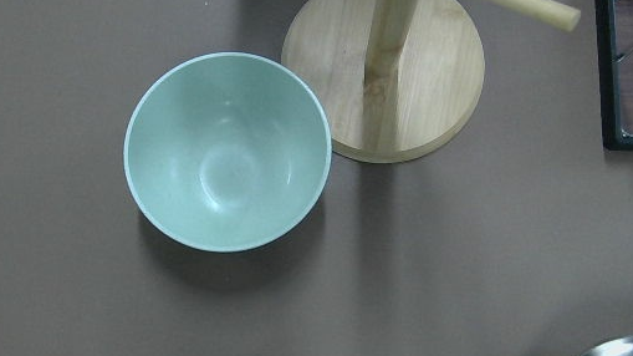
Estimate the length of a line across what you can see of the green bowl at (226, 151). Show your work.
Physical size ≈ 13.4 cm
Edge pixels: (123, 153), (331, 153)
Size in the image = 331 − 123 = 208 px
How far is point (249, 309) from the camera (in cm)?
40.6
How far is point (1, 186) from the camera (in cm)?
43.2
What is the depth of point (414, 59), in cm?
42.4
